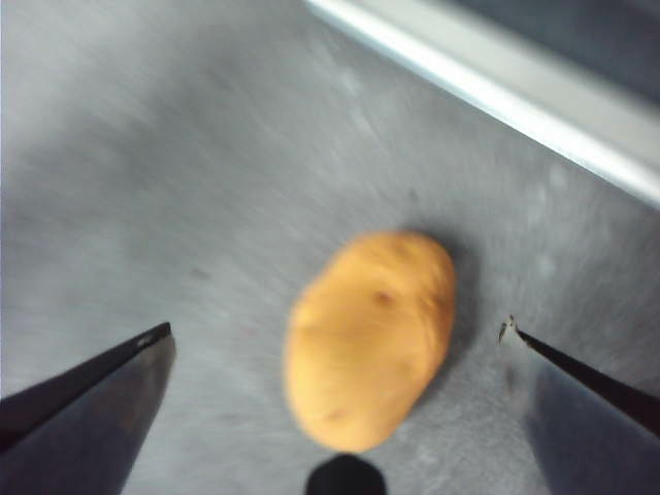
1. How far from the camera would you say the surface at (460, 360) is?
A: 216 millimeters
B: 382 millimeters
A
2. For this image, is the potato @ (371, 334) less than 78 millimeters away from the camera?
A: Yes
B: No
B
3. The potato @ (371, 334) from the surface at (529, 410), distance?
A: 14 millimeters
B: 150 millimeters
C: 69 millimeters
D: 31 millimeters
C
4. Checking: how far is the surface at (529, 410) from my camera right now?
A: 64 millimeters
B: 209 millimeters
C: 375 millimeters
D: 116 millimeters
D
5. What distance is the surface at (526, 352) from the camera at?
A: 180 millimeters
B: 75 millimeters
C: 116 millimeters
D: 278 millimeters
C
6. between the surface at (442, 401) and the surface at (209, 58) which is further from camera
A: the surface at (442, 401)
B: the surface at (209, 58)
B
7. Find the distance between the surface at (490, 304) and the camera.
A: 61 millimeters
B: 32 millimeters
C: 220 millimeters
D: 115 millimeters
C
